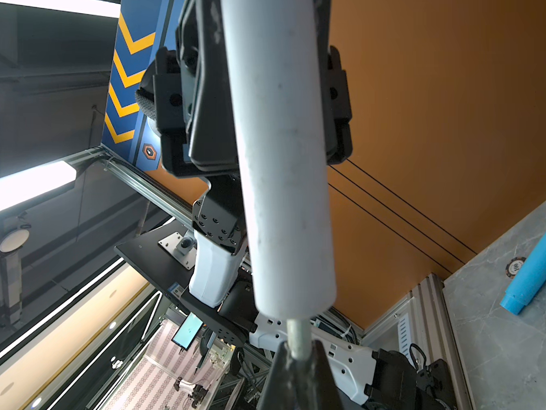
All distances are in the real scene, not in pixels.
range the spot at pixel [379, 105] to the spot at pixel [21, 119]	284 cm
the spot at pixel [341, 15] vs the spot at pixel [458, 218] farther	the spot at pixel [458, 218]
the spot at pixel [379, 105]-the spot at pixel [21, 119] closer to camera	the spot at pixel [379, 105]
